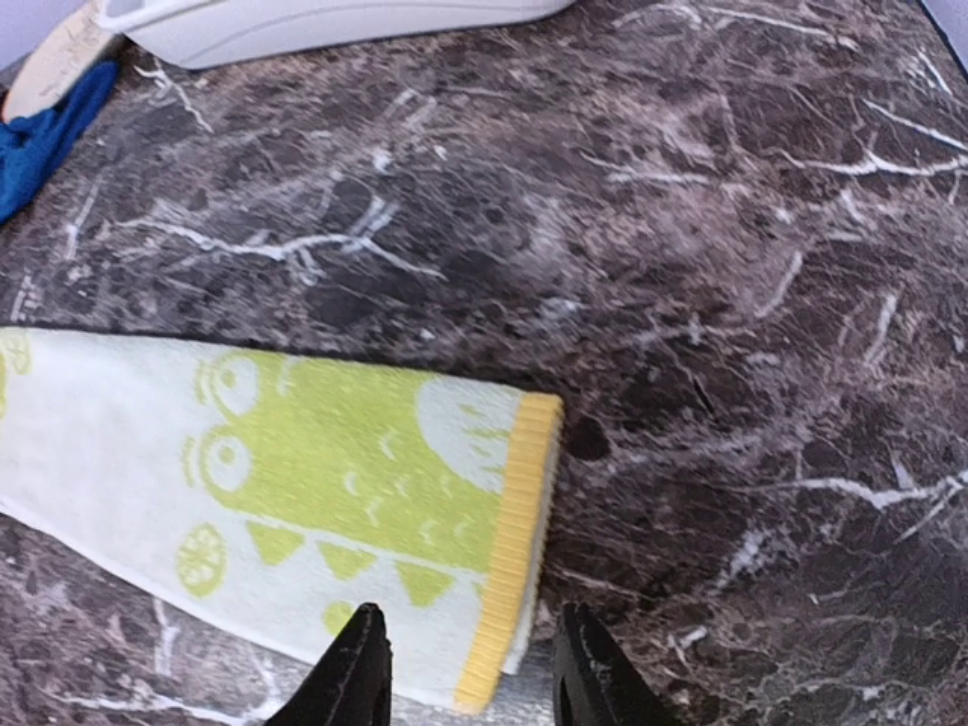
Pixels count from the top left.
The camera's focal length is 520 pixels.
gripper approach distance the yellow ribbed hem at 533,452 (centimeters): 9
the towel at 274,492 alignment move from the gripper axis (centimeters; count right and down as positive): -8, 5
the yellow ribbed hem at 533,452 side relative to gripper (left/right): right
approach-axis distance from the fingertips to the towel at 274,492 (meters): 0.10
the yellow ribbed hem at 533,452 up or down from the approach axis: down
